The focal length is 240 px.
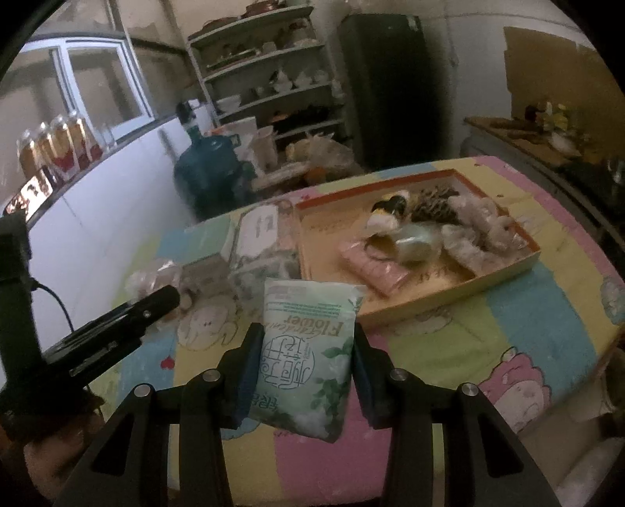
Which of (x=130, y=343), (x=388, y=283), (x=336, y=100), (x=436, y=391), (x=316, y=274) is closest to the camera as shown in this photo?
(x=436, y=391)

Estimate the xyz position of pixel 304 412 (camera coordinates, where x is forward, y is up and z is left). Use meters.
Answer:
(0.088, -0.060, 0.001)

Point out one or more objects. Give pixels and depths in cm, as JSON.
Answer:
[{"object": "green tissue pack", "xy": [309, 359], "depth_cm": 9.8}]

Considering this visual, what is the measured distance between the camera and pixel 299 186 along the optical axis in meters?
1.006

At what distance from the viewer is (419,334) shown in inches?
8.37

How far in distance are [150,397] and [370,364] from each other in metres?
0.079

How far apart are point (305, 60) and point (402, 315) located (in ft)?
7.220

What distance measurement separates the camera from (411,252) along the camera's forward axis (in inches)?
9.76

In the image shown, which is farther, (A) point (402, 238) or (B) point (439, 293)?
(A) point (402, 238)

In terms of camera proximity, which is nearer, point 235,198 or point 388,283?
point 388,283

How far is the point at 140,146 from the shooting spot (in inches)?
24.16

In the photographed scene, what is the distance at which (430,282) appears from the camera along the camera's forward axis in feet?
0.812

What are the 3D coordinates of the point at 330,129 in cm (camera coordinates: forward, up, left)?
(180.0, 116.6, -19.5)

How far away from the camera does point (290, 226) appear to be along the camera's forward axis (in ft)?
1.002

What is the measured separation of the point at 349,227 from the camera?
0.346 metres

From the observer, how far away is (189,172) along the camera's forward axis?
85.8cm

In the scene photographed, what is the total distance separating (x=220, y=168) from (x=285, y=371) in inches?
38.32

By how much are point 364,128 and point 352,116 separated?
15.0 cm
